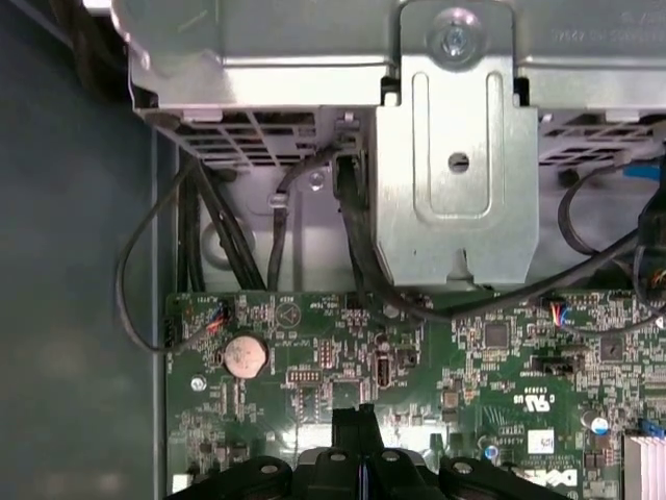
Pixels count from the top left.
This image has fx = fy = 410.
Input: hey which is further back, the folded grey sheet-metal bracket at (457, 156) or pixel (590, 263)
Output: pixel (590, 263)
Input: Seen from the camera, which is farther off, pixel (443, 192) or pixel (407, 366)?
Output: pixel (407, 366)
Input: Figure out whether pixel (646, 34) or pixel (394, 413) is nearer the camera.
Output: pixel (646, 34)
